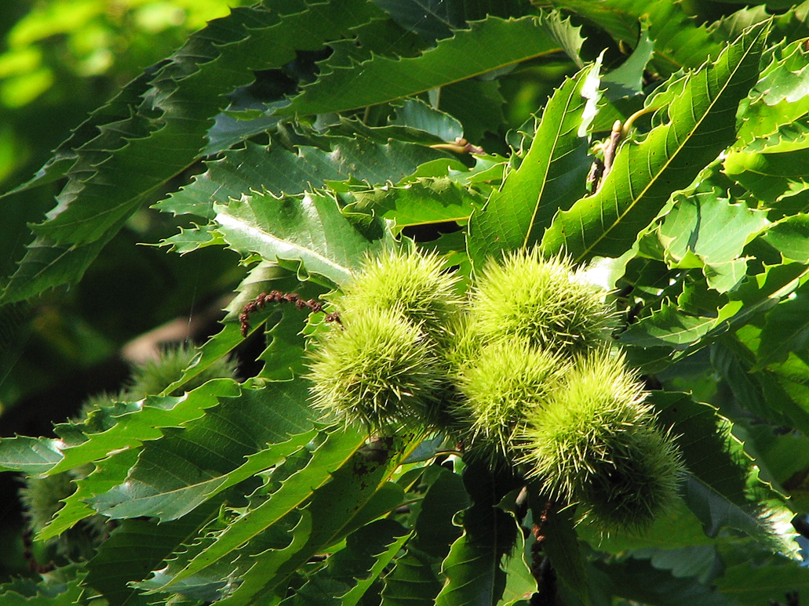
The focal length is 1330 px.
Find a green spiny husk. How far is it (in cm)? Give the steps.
Pixel: (540, 306)
Edge pixels: (474, 291), (610, 322)
Span in pixels = √((610 - 474)² + (322 - 291)²) = 139 px
Physical span ≈ 6.3 cm
Distance = focal length · physical span / span in pixels = 1330 · 6.3 / 139 = 60.3 cm
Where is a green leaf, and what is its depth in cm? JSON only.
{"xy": [475, 600], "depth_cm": 58.6}
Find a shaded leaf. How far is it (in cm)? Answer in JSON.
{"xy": [411, 604], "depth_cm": 60.5}
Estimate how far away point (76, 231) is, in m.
0.800
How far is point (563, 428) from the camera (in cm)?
57.0
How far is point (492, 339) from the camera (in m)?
0.606
